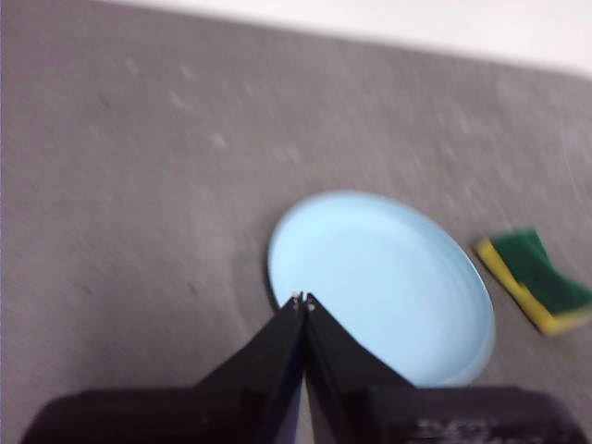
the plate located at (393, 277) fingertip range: 27 cm.
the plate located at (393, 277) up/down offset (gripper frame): Down 11 cm.
